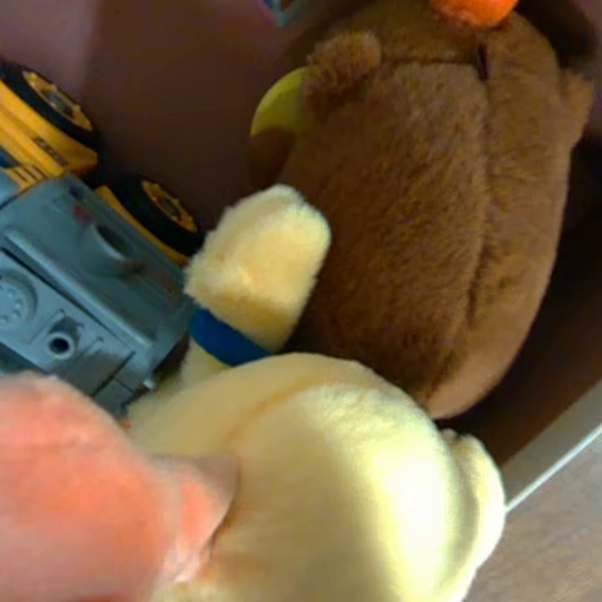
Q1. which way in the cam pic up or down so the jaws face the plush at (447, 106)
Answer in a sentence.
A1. I'd say up.

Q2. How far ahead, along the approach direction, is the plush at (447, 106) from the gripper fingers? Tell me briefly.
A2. About 2.0 in, forward only.

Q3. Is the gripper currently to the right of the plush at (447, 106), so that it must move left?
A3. nope

